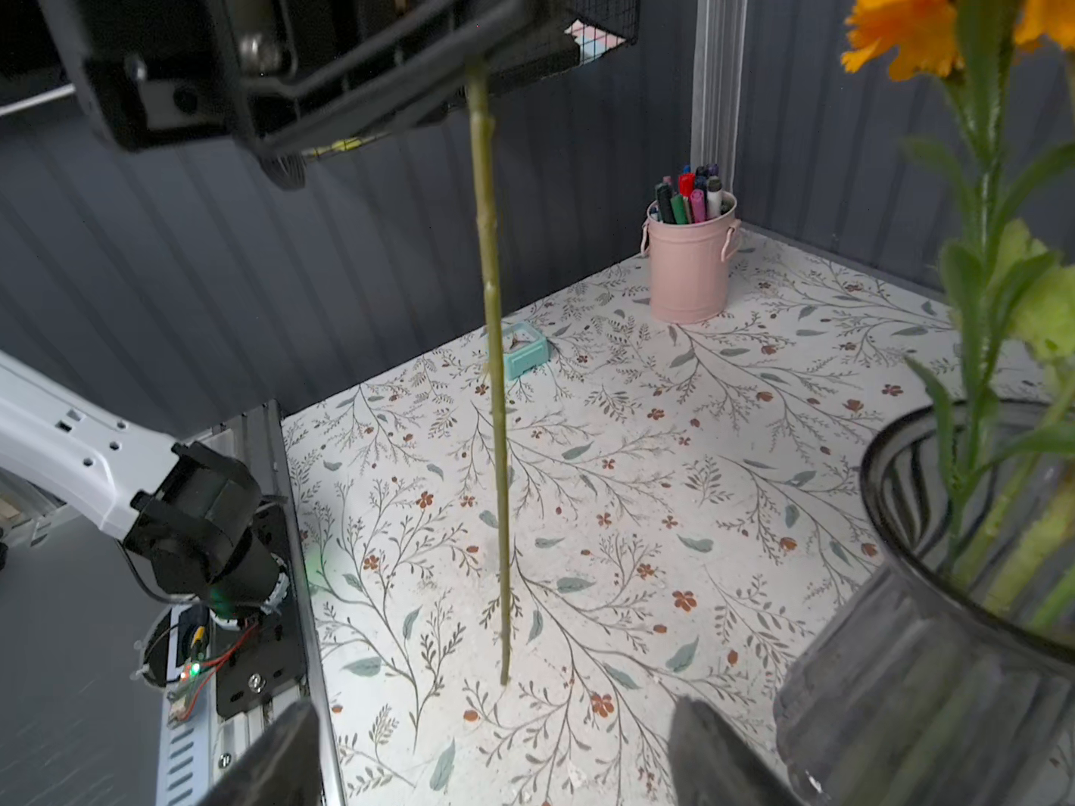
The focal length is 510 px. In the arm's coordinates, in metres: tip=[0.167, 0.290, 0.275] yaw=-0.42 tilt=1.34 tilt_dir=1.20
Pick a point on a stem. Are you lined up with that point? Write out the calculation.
Stem: at (477, 93)
Where the gripper would land if lowered vertically: below the picture
Gap right in the picture: about 0.009 m
Gap up in the picture: about 0.097 m
Picture right, in the arm's axes = (cos(yaw), sin(yaw)) = (cos(-0.42), sin(-0.42)) = (0.913, -0.408)
Picture up, in the arm's axes = (-sin(yaw), cos(yaw)) = (0.408, 0.913)
Move = gap right * picture right + gap up * picture up = 0.009 * (0.913, -0.408) + 0.097 * (0.408, 0.913) = (0.048, 0.085) m
Target = tip + move = (0.167, 0.290) + (0.048, 0.085) = (0.215, 0.375) m
Length of the move = sqrt(0.048^2 + 0.085^2) = 0.098 m
Lined up (within 0.02 m)? 0.098 >= 0.02, so no
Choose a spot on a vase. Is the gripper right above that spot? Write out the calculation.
Vase: at (926, 701)
Where the gripper would land if lowered vertically: below the picture
Gap right in the picture: about 0.142 m
Gap up in the picture: about 0.052 m
Picture right, in the arm's axes = (cos(yaw), sin(yaw)) = (cos(-0.42), sin(-0.42)) = (0.913, -0.408)
Picture up, in the arm's axes = (-sin(yaw), cos(yaw)) = (0.408, 0.913)
Move = gap right * picture right + gap up * picture up = 0.142 * (0.913, -0.408) + 0.052 * (0.408, 0.913) = (0.151, -0.010) m
Target = tip + move = (0.167, 0.290) + (0.151, -0.010) = (0.318, 0.280) m
Length of the move = sqrt(0.151^2 + (-0.010)^2) = 0.151 m
Lined up (within 0.02 m)? 0.151 >= 0.02, so no
